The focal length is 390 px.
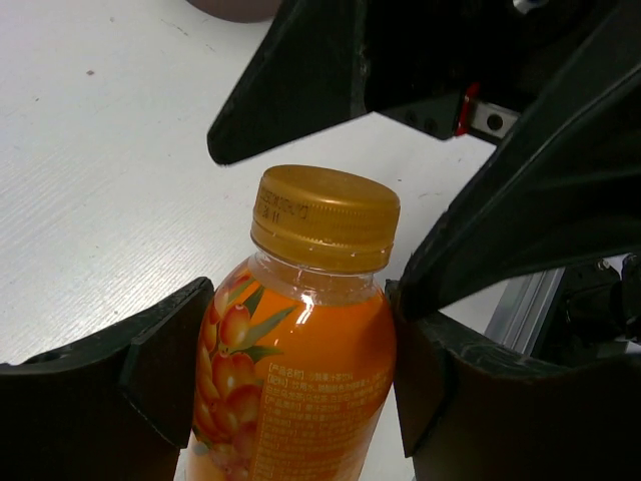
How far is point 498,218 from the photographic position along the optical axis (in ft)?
0.242

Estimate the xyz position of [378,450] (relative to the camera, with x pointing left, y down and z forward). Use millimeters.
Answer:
(-58, 183, 347)

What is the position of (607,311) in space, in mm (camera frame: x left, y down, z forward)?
(-309, 70, 408)

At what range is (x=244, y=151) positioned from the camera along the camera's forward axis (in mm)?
135

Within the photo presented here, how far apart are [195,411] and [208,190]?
0.292 metres

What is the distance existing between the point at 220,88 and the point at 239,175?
0.106 metres

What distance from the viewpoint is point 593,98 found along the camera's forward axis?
6.9 centimetres

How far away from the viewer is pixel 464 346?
0.272 ft

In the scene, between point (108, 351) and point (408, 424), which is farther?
point (408, 424)

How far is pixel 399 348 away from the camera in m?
0.121

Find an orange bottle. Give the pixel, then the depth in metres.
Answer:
[305,341], 0.098 metres

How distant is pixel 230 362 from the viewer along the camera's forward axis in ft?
0.334

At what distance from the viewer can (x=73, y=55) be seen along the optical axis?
0.382 metres

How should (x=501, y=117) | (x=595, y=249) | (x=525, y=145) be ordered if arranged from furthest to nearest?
(x=501, y=117), (x=595, y=249), (x=525, y=145)

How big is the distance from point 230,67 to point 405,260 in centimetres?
28.6

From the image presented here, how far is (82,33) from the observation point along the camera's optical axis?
15.47 inches

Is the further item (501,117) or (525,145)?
(501,117)

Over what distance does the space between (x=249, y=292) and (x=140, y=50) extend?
0.406 m
